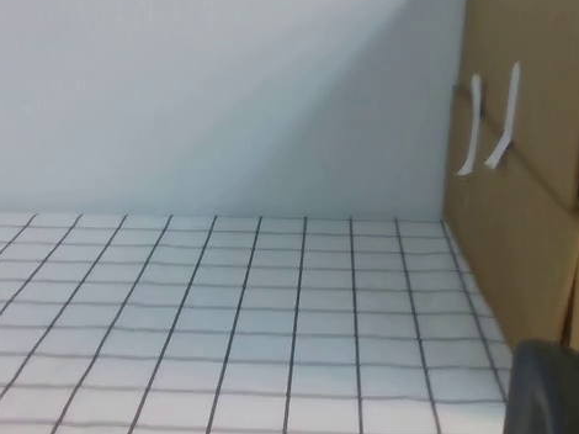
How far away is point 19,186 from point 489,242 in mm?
492

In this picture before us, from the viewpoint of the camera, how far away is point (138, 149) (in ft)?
2.561

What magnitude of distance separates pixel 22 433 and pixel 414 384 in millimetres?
254

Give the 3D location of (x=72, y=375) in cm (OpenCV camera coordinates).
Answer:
(-15.1, 11.1, 52.3)

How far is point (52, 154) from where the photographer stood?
0.787m

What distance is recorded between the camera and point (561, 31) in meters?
0.464

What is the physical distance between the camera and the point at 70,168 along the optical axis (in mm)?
791

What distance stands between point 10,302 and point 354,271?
0.295m

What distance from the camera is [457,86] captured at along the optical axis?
2.416 feet

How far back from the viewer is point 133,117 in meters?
0.768

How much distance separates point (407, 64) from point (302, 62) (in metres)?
0.103

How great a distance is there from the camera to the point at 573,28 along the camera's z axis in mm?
445

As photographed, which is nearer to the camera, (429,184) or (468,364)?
(468,364)

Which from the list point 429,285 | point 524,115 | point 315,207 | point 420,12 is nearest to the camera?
point 524,115

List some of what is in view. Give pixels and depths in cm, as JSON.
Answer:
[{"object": "pale wall", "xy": [181, 57], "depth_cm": 74.2}]

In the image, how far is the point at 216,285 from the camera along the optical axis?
2.133ft

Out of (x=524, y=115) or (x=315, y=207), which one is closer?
(x=524, y=115)

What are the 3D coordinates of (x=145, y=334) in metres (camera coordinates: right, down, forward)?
(-0.110, 0.090, 0.573)
